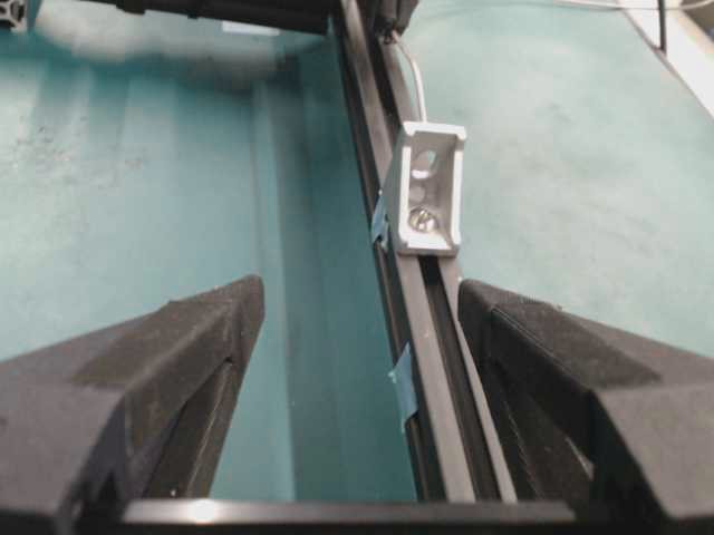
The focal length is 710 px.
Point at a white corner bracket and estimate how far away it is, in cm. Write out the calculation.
Location: (422, 188)
Edges: (420, 254), (427, 122)
Size in the image = sqrt((427 - 420)^2 + (254 - 122)^2) = 132 px
Actual size: about 3.8 cm
Depth = focal length * actual size / size in the image = 710 * 3.8 / 132 = 20.4 cm
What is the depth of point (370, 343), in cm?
22.8
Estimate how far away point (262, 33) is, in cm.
35.6
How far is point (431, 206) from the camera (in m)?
0.22
